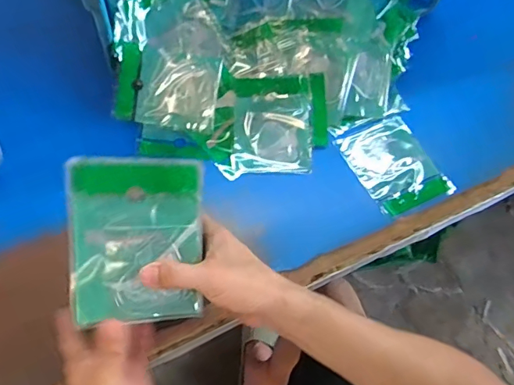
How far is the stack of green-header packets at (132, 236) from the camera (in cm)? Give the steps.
Edge pixels: (134, 158), (134, 323)
True size ≈ 14.2 cm
Size in the image = 323 - 158 = 165 px
Focal length ≈ 460 px
Distance from the camera = focal length × true size / size in the image = 460 × 14.2 / 165 = 39.6 cm
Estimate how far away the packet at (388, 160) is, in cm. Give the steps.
Edge pixels: (361, 126), (422, 204)
True size ≈ 13.5 cm
Size in the image = √((422 - 361)² + (204 - 126)²) = 99 px
Distance from the camera = focal length × true size / size in the image = 460 × 13.5 / 99 = 62.7 cm
